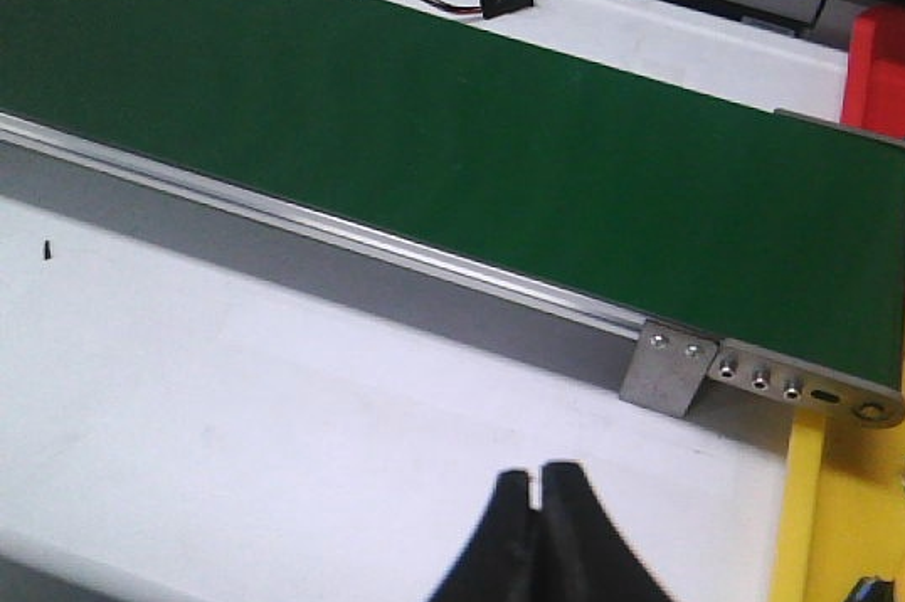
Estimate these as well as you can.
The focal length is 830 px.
Operator: Give me the side offset to the yellow tray at 850,522, measured from the fingertips. Answer in cm. Answer in a sentence.
Robot: Taken left-right from the claw, the yellow tray at 850,522 is located 14.1 centimetres right.
Operator: After going 50 centimetres forward, am I still short of the yellow tray at 850,522? Reply YES or NO.
Robot: NO
